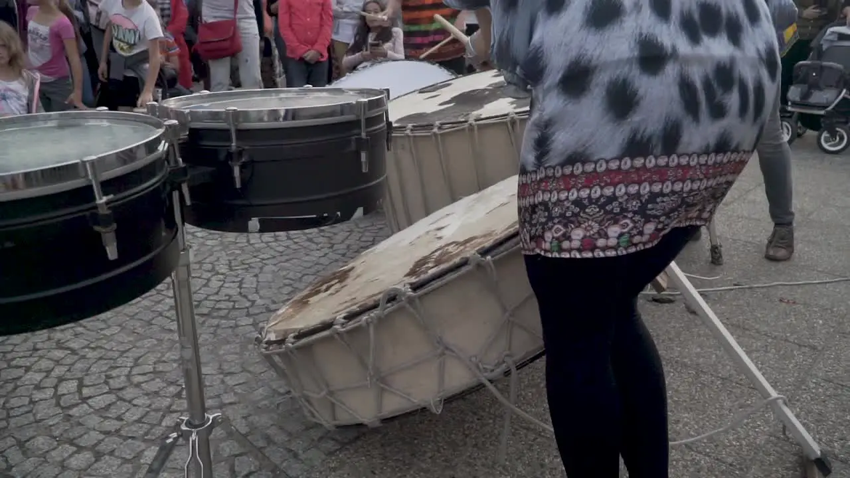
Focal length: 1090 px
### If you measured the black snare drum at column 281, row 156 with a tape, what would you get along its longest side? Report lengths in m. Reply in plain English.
Probably 0.37 m.

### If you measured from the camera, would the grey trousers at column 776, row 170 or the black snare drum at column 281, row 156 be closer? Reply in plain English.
That's the black snare drum.

